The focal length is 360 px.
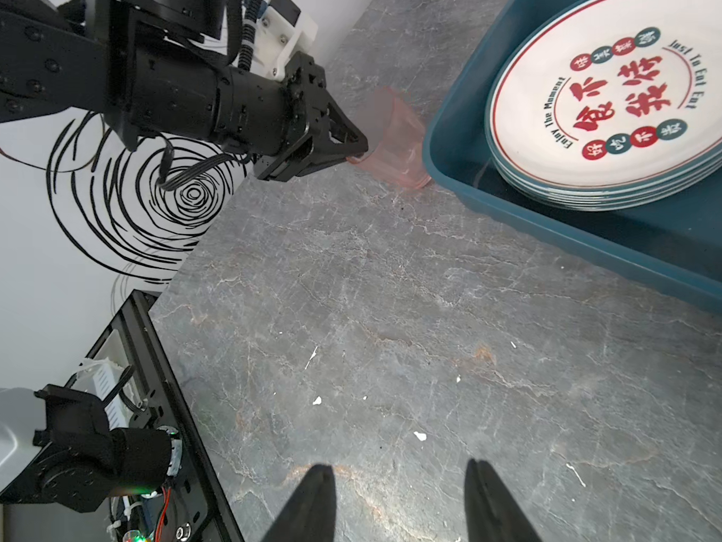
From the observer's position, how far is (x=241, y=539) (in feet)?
1.17

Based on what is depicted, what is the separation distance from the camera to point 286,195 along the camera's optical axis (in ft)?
1.73

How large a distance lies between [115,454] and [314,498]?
0.40 m

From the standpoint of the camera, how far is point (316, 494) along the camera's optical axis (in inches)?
3.18

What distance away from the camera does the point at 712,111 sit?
22.4 cm

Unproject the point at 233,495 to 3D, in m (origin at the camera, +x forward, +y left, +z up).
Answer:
(0.381, 0.129, -0.216)

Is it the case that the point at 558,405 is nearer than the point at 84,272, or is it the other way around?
the point at 558,405

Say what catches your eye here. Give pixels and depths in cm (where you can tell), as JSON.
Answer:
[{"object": "pink tumbler", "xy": [398, 142]}, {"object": "bench", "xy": [450, 371], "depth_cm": 30.0}, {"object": "bin", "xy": [588, 237], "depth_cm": 20.7}, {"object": "plates", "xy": [632, 84], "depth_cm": 27.0}]

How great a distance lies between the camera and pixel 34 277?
579 mm

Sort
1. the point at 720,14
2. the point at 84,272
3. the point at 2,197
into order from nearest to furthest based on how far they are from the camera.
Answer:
1. the point at 720,14
2. the point at 2,197
3. the point at 84,272

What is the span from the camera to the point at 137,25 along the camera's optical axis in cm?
23.6

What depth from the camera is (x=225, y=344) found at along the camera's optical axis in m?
0.48

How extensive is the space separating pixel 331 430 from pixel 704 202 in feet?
1.15

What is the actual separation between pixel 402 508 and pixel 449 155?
288 mm

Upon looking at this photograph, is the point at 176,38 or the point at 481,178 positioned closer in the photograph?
the point at 176,38

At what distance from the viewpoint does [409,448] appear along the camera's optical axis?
29.6cm

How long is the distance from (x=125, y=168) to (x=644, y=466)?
27.30 inches

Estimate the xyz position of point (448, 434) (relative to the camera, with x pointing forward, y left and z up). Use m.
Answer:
(0.282, -0.072, -0.124)
